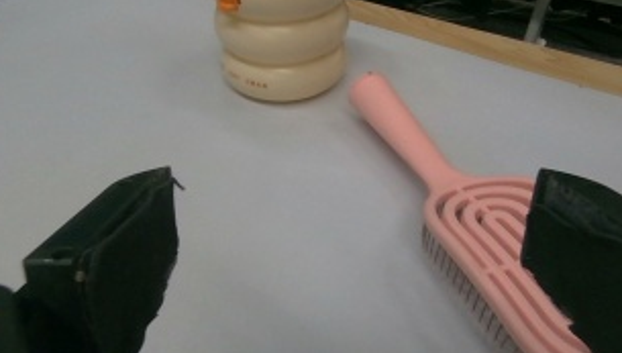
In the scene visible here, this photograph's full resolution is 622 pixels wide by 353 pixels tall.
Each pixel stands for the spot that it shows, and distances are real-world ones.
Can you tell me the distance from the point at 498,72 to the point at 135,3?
390 mm

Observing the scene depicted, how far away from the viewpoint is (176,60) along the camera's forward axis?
395 mm

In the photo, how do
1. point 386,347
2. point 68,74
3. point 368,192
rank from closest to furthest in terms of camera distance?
point 386,347
point 368,192
point 68,74

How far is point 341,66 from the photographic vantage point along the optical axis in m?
0.350

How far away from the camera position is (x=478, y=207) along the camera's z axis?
22.7 centimetres

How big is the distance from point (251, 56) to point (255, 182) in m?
0.096

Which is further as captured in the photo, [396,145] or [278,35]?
[278,35]

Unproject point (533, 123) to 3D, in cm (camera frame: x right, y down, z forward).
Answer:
(16.2, -3.9, 32.4)

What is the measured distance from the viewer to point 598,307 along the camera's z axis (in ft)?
0.245

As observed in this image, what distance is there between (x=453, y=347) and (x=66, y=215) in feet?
0.732

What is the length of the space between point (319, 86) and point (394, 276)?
16.5 centimetres

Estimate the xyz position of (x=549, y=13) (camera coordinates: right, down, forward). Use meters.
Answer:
(0.993, -0.681, 1.837)

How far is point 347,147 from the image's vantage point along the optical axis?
30.3cm

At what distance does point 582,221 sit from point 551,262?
0.012 meters

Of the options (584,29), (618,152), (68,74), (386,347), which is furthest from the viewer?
(584,29)

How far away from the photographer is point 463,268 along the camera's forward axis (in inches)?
7.82

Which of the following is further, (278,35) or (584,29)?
(584,29)

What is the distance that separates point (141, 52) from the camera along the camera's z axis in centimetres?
40.6

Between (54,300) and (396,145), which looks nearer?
(54,300)

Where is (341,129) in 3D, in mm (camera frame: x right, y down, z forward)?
(22, -34, 319)

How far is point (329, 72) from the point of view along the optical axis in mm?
337

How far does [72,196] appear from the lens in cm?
27.0

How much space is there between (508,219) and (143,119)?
25.6cm
